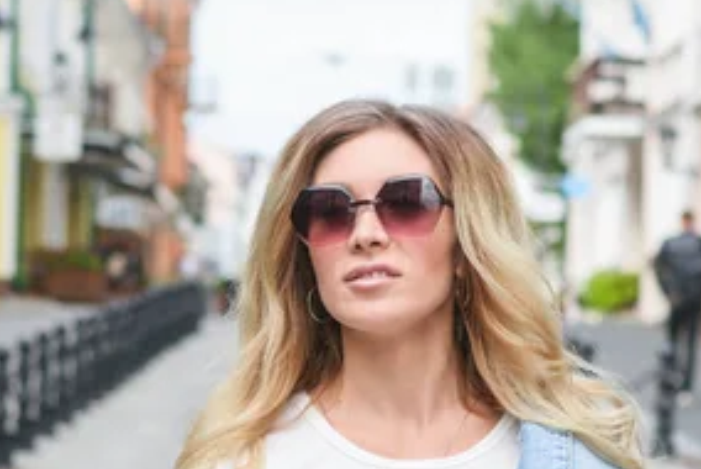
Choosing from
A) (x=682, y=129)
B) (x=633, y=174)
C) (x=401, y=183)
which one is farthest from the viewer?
(x=633, y=174)

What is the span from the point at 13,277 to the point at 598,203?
1401 centimetres

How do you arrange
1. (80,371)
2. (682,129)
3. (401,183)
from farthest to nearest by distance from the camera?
(682,129), (80,371), (401,183)

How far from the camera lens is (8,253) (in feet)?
148

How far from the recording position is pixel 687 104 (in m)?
39.2

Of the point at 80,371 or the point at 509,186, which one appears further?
the point at 80,371

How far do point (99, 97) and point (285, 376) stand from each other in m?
55.1

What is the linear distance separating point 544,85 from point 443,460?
213 feet

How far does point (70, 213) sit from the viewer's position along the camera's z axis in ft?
189

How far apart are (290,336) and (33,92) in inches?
1834

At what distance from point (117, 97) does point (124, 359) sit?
40.9 meters

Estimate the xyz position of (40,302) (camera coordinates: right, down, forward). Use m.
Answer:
(-5.74, 1.26, 43.84)

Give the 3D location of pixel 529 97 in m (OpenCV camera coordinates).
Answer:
(5.14, -3.93, 67.35)

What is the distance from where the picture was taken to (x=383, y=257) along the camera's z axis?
2.83 m

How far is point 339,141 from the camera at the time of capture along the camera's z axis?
9.59ft

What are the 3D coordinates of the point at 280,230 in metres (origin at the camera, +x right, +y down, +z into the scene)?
(-0.09, 0.00, 3.00)

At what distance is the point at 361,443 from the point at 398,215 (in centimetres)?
28

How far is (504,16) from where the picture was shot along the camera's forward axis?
2934 inches

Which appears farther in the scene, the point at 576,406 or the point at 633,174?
the point at 633,174

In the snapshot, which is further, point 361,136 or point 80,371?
point 80,371

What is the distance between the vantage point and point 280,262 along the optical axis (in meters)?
3.03

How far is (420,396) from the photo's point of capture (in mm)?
2860

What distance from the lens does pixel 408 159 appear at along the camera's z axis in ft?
9.42
